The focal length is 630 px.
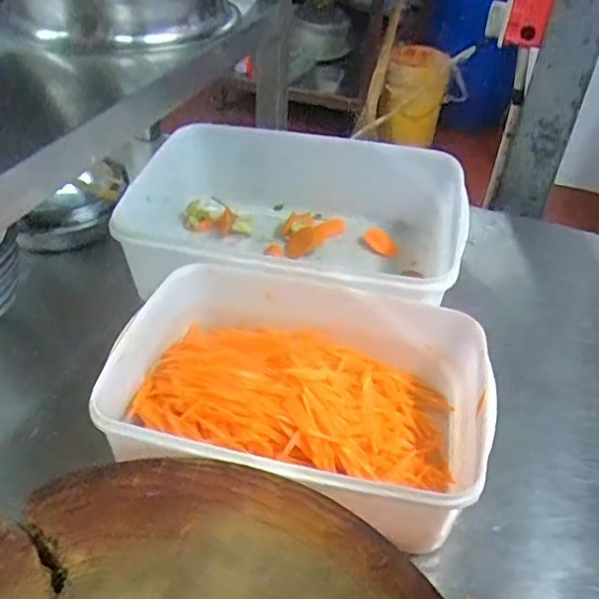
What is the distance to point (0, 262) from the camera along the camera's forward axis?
0.67 metres

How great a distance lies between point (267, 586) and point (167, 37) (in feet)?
2.02

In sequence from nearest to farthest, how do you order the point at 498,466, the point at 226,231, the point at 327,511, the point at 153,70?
1. the point at 327,511
2. the point at 498,466
3. the point at 153,70
4. the point at 226,231

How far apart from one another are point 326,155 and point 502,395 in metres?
0.38

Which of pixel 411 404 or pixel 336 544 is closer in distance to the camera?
pixel 336 544

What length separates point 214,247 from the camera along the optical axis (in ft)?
2.85

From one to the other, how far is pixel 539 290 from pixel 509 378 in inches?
6.80

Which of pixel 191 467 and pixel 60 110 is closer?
pixel 191 467

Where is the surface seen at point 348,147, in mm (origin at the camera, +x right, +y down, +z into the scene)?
(63, -196, 816)

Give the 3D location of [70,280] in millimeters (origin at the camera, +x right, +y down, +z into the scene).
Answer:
(-305, -26, 844)

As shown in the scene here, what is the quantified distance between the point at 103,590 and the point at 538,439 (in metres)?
0.43

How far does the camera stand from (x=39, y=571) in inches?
15.99

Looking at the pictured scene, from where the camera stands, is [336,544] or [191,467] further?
[191,467]

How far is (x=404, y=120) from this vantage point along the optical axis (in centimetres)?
282.7

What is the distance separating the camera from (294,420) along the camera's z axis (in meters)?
0.54

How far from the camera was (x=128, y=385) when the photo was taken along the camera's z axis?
575 millimetres

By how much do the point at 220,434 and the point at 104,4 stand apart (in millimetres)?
501

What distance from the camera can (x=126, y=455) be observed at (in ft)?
1.70

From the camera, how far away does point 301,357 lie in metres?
0.57

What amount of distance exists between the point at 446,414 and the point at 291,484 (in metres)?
0.24

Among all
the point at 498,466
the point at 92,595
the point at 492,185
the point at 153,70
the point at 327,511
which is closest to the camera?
the point at 92,595

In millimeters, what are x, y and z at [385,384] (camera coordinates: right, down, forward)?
(87, 85, 635)

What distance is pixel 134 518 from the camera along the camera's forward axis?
0.44 metres
